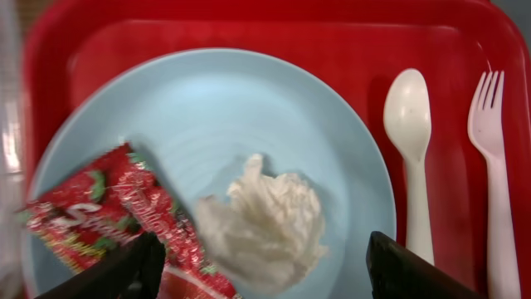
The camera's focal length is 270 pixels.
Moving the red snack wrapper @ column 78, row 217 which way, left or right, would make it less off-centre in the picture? right
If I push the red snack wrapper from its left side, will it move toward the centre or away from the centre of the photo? toward the centre
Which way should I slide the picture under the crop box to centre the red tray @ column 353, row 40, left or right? left
